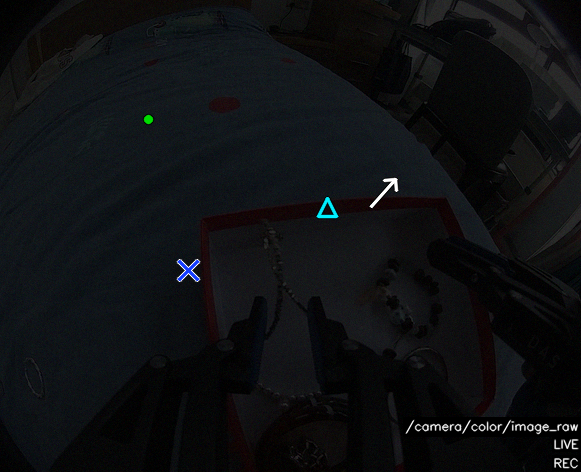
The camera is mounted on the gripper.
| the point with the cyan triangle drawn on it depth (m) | 0.144 |
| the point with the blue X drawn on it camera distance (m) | 0.145 |
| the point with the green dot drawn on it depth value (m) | 0.219 |
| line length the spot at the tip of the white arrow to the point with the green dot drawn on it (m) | 0.317 |
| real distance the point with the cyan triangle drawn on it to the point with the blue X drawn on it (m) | 0.105 |
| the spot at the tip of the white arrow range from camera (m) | 0.220 |
